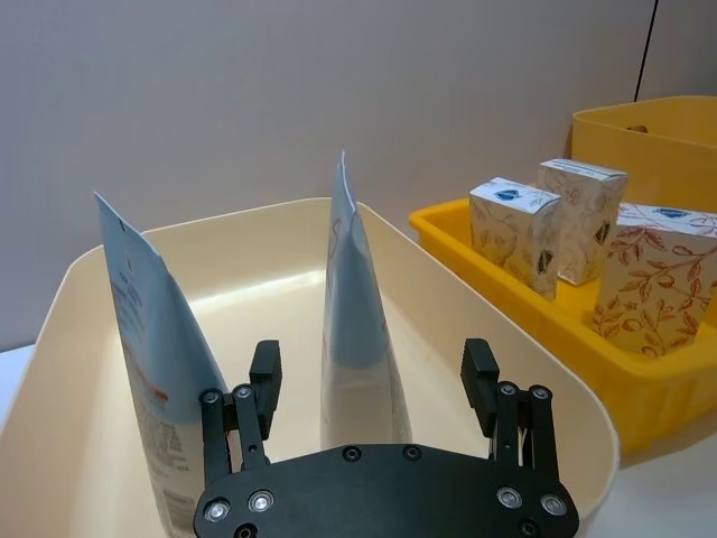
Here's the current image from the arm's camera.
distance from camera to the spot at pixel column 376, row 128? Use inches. 16.7 in
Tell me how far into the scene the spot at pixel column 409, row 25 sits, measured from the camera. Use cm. 39.1 cm
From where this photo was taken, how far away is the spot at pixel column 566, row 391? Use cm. 20.2 cm
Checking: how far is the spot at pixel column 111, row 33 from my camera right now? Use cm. 31.5 cm
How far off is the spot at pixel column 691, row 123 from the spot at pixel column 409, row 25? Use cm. 40.6 cm
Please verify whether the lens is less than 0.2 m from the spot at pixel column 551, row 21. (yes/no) No
